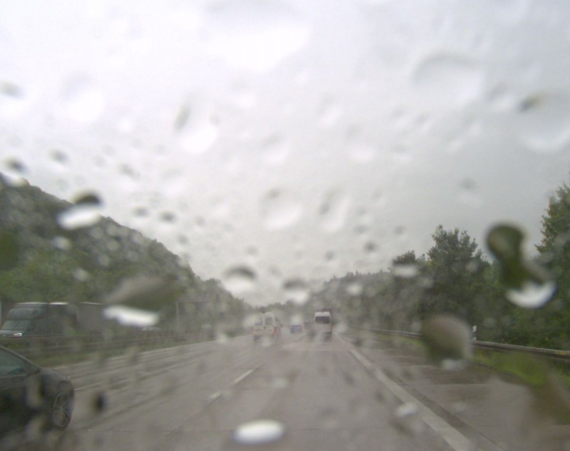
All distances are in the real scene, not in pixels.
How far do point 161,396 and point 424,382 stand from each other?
240 inches

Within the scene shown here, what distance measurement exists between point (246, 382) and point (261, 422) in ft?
16.8

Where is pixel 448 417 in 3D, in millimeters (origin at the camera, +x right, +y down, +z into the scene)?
(2498, 2860, 6902)

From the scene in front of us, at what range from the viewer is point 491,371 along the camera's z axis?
565 inches

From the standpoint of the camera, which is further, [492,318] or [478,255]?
[492,318]

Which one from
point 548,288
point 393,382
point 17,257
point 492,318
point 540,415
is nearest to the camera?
point 540,415

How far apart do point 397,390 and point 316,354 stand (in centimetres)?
3958

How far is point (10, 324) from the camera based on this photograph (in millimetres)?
56942

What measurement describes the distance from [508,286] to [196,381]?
40990 millimetres

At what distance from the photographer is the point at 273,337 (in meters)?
36.9

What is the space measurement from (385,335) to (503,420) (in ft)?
126

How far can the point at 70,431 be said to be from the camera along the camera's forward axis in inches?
267

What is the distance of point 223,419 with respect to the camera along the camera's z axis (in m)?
7.35

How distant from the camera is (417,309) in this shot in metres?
47.3

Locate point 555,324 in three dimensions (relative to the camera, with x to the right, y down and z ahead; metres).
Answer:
(10.56, 3.79, 18.04)

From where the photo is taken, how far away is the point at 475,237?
41177mm

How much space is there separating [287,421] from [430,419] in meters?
2.17

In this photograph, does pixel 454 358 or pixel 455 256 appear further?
pixel 455 256

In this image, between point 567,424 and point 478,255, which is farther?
point 478,255

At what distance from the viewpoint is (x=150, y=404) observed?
8979mm

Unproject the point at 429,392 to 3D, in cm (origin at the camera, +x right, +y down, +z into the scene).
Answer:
(302, 343, 957)

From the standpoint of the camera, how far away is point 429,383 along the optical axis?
1092cm

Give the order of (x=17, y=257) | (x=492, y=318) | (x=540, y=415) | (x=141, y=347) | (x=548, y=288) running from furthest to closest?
(x=17, y=257) > (x=492, y=318) > (x=141, y=347) > (x=548, y=288) > (x=540, y=415)
